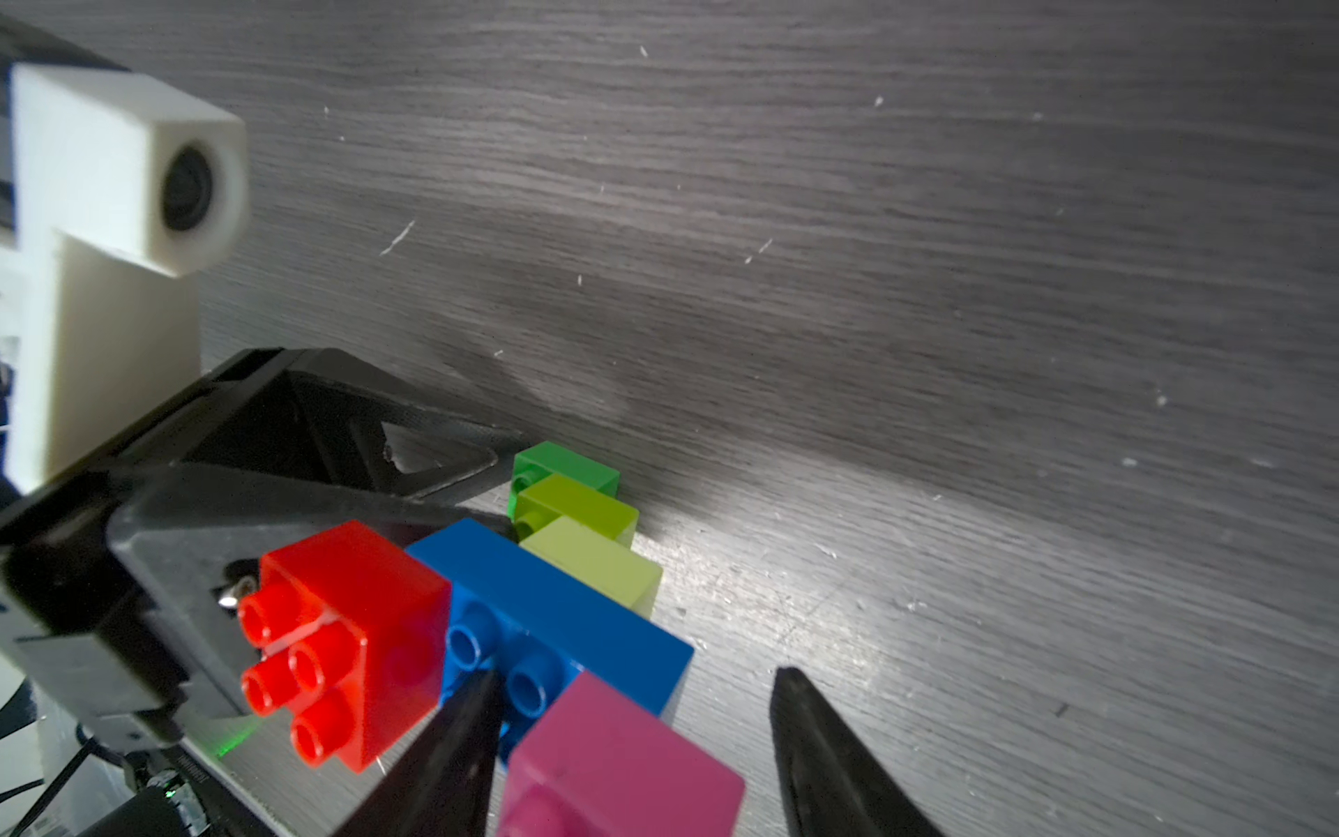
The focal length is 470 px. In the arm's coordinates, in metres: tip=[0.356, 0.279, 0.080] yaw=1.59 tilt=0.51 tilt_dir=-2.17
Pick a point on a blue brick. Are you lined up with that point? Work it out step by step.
Blue brick: pixel (541, 629)
Going straight down, the gripper lands at: (653, 689)
Error right in the picture ≈ -0.019 m
Error up in the picture ≈ 0.014 m
Picture right, in the arm's axes = (cos(yaw), sin(yaw)) = (cos(1.59), sin(1.59)) = (-0.019, 1.000)
Picture up, in the arm's axes = (-sin(yaw), cos(yaw)) = (-1.000, -0.019)
Move = error right * picture right + error up * picture up = -0.019 * (-0.019, 1.000) + 0.014 * (-1.000, -0.019) = (-0.014, -0.019) m
Goal = tip + move = (0.356, 0.279) + (-0.014, -0.019) = (0.342, 0.260) m
Length of the move = sqrt((-0.014)^2 + (-0.019)^2) = 0.024 m
Lined up (within 0.02 m)? 0.024 >= 0.02, so no
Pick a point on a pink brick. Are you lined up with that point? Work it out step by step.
Pink brick: pixel (607, 774)
Going straight down, the gripper lands at: (653, 689)
Error right in the picture ≈ 0.004 m
Error up in the picture ≈ 0.006 m (as if seen from straight overhead; perspective puts the point's pixel below the landing spot)
Picture right, in the arm's axes = (cos(yaw), sin(yaw)) = (cos(1.59), sin(1.59)) = (-0.019, 1.000)
Picture up, in the arm's axes = (-sin(yaw), cos(yaw)) = (-1.000, -0.019)
Move = error right * picture right + error up * picture up = 0.004 * (-0.019, 1.000) + 0.006 * (-1.000, -0.019) = (-0.006, 0.004) m
Goal = tip + move = (0.356, 0.279) + (-0.006, 0.004) = (0.350, 0.283) m
Length of the move = sqrt((-0.006)^2 + 0.004^2) = 0.007 m
Lined up (within 0.02 m)? 0.007 < 0.02, so yes
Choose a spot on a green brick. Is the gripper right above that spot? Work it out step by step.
Green brick: pixel (555, 498)
Going straight down, the gripper lands at: (653, 689)
Error right in the picture ≈ -0.047 m
Error up in the picture ≈ 0.021 m
Picture right, in the arm's axes = (cos(yaw), sin(yaw)) = (cos(1.59), sin(1.59)) = (-0.019, 1.000)
Picture up, in the arm's axes = (-sin(yaw), cos(yaw)) = (-1.000, -0.019)
Move = error right * picture right + error up * picture up = -0.047 * (-0.019, 1.000) + 0.021 * (-1.000, -0.019) = (-0.020, -0.047) m
Goal = tip + move = (0.356, 0.279) + (-0.020, -0.047) = (0.336, 0.232) m
Length of the move = sqrt((-0.020)^2 + (-0.047)^2) = 0.051 m
Lined up (within 0.02 m)? 0.051 >= 0.02, so no
